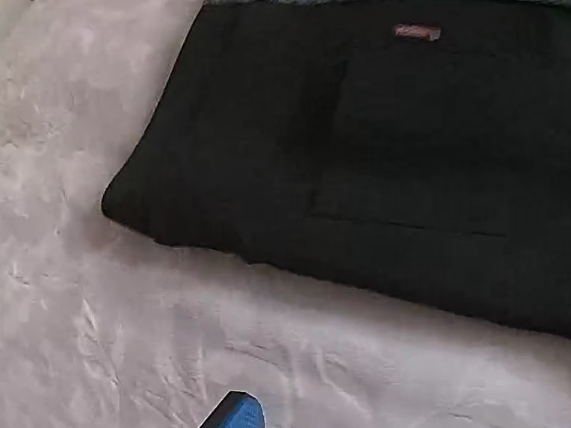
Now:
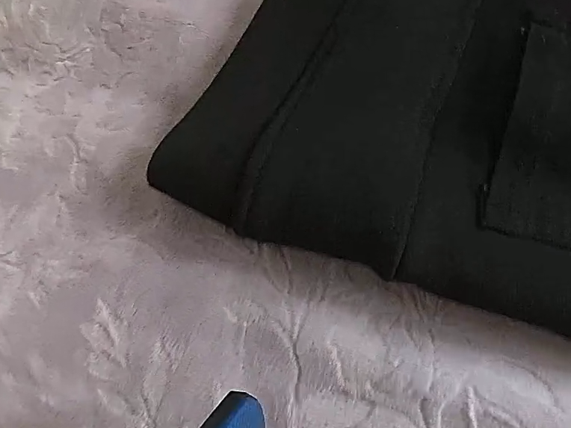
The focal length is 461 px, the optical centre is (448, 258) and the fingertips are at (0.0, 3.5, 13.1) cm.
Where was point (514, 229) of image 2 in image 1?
[338, 213]
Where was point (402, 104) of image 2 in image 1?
[255, 132]
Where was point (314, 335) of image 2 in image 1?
[212, 308]
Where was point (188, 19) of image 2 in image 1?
[128, 88]
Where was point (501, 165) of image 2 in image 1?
[328, 164]
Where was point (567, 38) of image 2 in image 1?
[382, 49]
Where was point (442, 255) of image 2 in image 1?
[284, 239]
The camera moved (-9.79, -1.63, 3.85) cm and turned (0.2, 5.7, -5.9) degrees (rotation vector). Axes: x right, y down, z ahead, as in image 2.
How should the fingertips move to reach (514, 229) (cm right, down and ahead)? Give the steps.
Same point in image 1: (338, 213)
Lens distortion: small
Without the rotation = (338, 213) rotated by (-0.2, -5.7, 5.9) degrees = (294, 200)
Disparity in x = 294 − 514 = -220 px
Pixels from centre = 294 − 448 = -154 px
Depth = (focal length × move right − pixels from centre × move ahead) ÷ disparity = (461 × (-9.79) − (-154) × 3.85) ÷ (-220) = (-4513.19 − (-592.9)) ÷ (-220) = -3920.29 ÷ (-220) = 17.8 cm
Right of the camera = (x − centre x) × depth ÷ focal length = (514 − 448) × 17.8 ÷ 461 = 2.5 cm
Down from the camera = (y − centre y) × depth ÷ focal length = (229 − 258) × 17.8 ÷ 461 = -1.1 cm
From the fingertips = (right, down, depth) − fingertips = (2.5, -1.1, 17.8) − (0.0, 3.5, 13.1) = (2.5, -4.6, 4.7) cm
Would closing now pinch that exact spot? no
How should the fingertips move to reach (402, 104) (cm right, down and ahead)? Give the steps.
Same point in image 1: (255, 132)
Lens distortion: too large to triangulate
Depth ≈ 17.0 cm
Right of the camera ≈ -1.8 cm
Down from the camera ≈ -6.0 cm
From the fingertips = (right, down, depth) − fingertips = (-1.8, -6.0, 17.0) − (0.0, 3.5, 13.1) = (-1.8, -9.5, 3.9) cm
Would closing now pinch that exact spot? no
